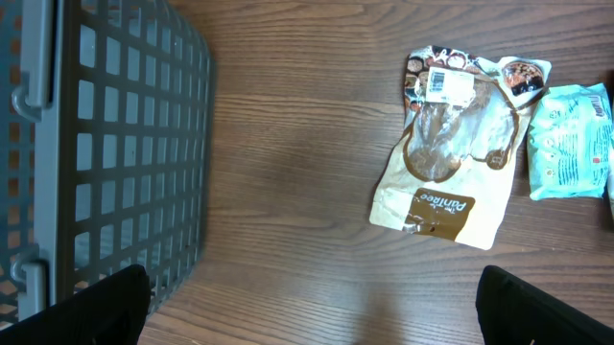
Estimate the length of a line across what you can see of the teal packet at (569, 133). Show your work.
Actual span ≈ 12.2 cm
Opposite edges: (567, 87), (572, 197)
Span in pixels = √((572 − 567)² + (197 − 87)²) = 110 px
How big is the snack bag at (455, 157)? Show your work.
Actual span ≈ 21.8 cm
Opposite edges: (436, 236), (480, 57)
Span in pixels = √((480 − 436)² + (236 − 57)²) = 184 px
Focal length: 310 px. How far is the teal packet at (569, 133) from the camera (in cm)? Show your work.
Distance = focal length × actual span / span in pixels = 310 × 12.2 / 110 = 34.4 cm
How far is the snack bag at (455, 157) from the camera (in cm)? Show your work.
Distance = focal length × actual span / span in pixels = 310 × 21.8 / 184 = 36.7 cm
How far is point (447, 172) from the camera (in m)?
0.37
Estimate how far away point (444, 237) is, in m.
0.39
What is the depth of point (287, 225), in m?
0.44
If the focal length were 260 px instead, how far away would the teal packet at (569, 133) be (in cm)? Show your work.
Distance = focal length × actual span / span in pixels = 260 × 12.2 / 110 = 28.8 cm
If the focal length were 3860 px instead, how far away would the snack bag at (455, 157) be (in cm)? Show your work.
Distance = focal length × actual span / span in pixels = 3860 × 21.8 / 184 = 457.3 cm
